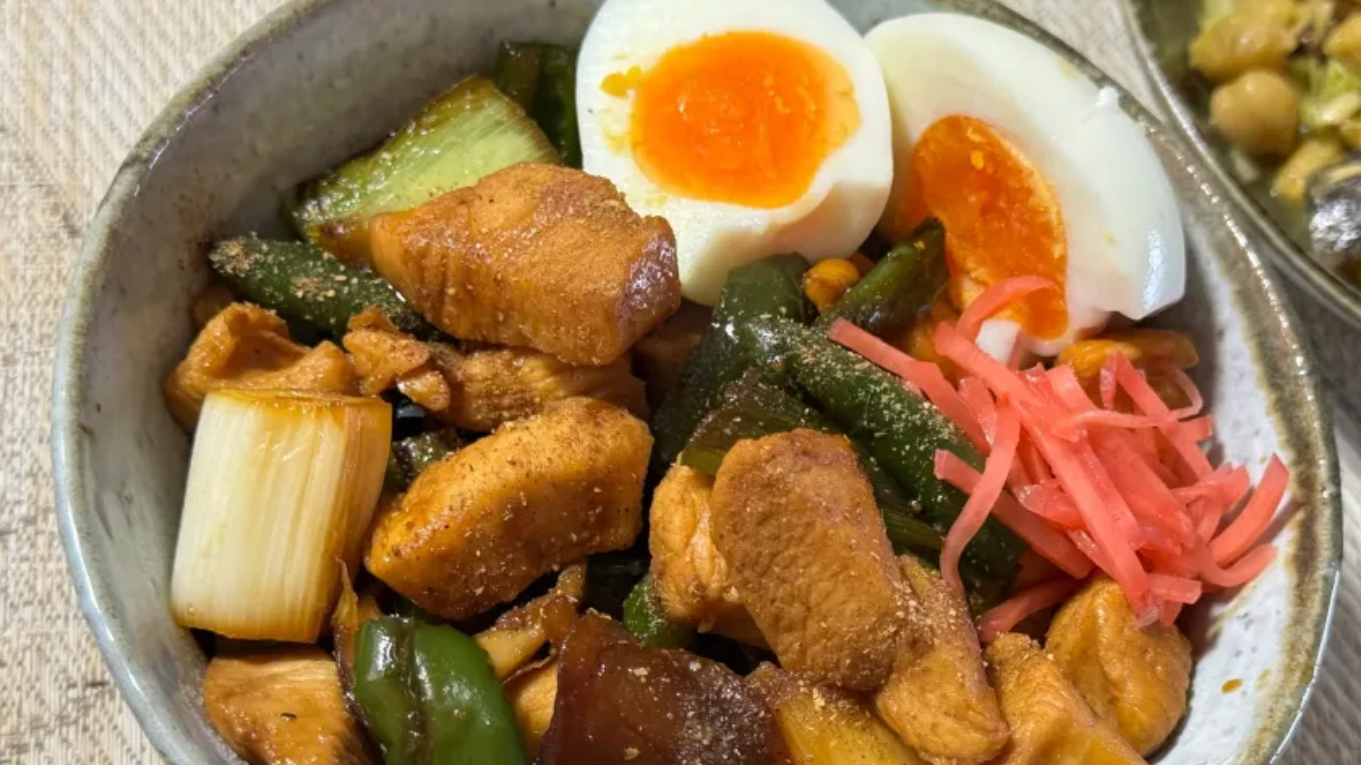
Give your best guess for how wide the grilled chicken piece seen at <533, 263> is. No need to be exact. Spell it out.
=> Twenty-four millimetres
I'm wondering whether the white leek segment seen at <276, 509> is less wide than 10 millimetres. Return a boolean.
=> False
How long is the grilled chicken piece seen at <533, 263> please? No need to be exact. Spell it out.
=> Forty-two millimetres
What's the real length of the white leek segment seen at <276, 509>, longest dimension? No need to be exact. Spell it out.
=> Thirty-three millimetres
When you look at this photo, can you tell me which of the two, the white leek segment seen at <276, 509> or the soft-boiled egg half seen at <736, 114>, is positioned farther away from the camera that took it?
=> The soft-boiled egg half
